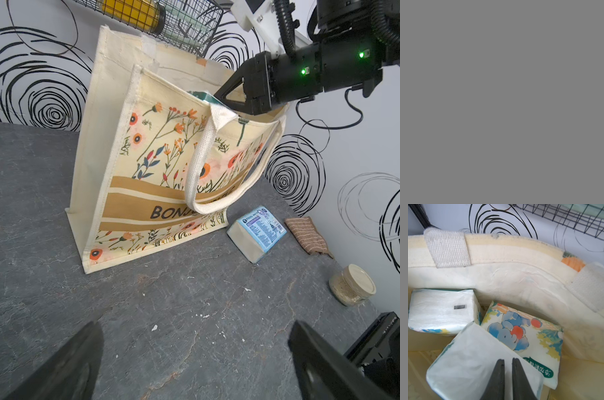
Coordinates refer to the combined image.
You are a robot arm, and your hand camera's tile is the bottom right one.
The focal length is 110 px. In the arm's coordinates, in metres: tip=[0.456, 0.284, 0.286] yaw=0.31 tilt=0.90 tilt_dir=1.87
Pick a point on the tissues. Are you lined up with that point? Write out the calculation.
Tissues: pixel (442, 309)
Going straight down, the gripper lands at: (508, 364)
Offset right in the image ≈ -0.092 m
Offset up in the image ≈ 0.061 m
Image right, in the arm's axes = (cos(yaw), sin(yaw)) = (cos(0.31), sin(0.31)) = (0.952, 0.305)
Image up, in the arm's axes = (-sin(yaw), cos(yaw)) = (-0.305, 0.952)
Move = offset right × image right + offset up × image up = -0.092 × (0.952, 0.305) + 0.061 × (-0.305, 0.952) = (-0.106, 0.030) m
Goal = tip + move = (0.456, 0.284) + (-0.106, 0.030) = (0.350, 0.314) m
Distance to move = √((-0.106)² + 0.030²) = 0.110 m
Lined up (within 0.02 m)? 0.110 ≥ 0.02, so no
